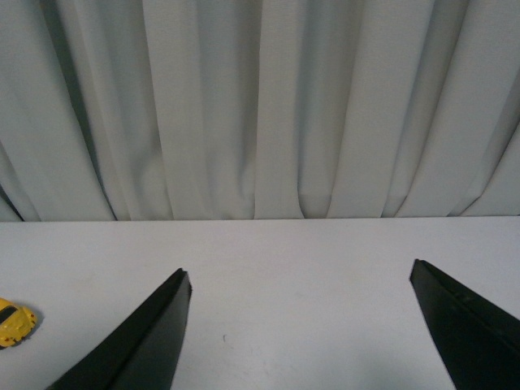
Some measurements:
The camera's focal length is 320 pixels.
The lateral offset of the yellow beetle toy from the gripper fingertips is twenty-nine centimetres to the left.
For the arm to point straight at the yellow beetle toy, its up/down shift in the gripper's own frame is twenty-four centimetres down.
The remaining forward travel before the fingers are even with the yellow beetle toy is seventeen centimetres.
